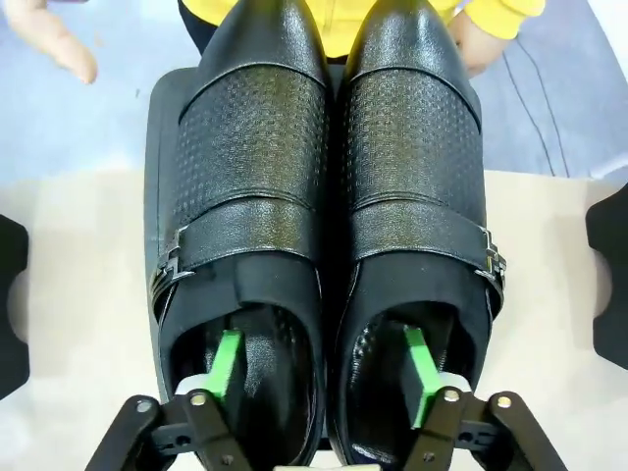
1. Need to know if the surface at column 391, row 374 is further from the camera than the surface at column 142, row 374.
No.
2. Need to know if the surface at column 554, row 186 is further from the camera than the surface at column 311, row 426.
Yes.
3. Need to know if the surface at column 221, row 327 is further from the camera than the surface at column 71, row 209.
No.
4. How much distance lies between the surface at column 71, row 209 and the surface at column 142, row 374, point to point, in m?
Roughly 0.178 m.
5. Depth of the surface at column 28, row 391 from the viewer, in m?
Roughly 0.272 m.
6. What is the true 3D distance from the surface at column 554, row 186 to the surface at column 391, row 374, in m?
Roughly 0.317 m.
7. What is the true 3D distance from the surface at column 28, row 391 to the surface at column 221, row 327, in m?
Roughly 0.344 m.
